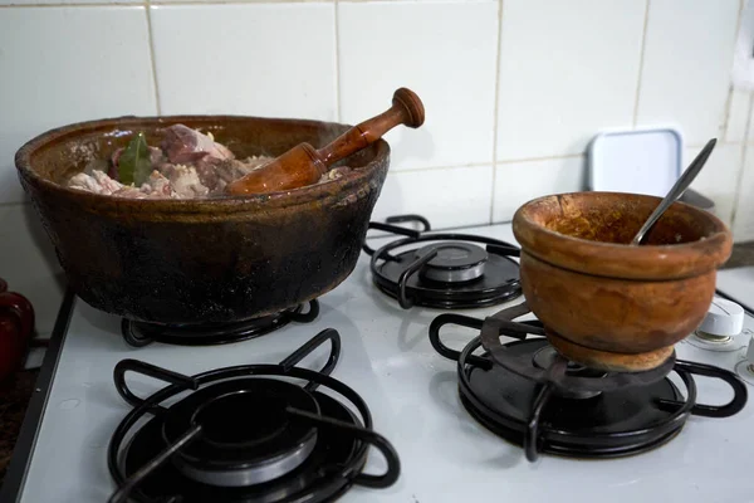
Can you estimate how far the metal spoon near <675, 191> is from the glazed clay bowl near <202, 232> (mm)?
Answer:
334 mm.
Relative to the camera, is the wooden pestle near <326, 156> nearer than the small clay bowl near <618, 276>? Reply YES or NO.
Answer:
NO.
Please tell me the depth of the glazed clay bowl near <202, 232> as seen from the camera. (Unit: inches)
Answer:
28.3 in.
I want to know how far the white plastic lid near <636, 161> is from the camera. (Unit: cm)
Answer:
115.9 cm.
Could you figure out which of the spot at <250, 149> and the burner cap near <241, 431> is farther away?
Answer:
The spot at <250, 149>.
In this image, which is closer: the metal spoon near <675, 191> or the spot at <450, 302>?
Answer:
The metal spoon near <675, 191>.
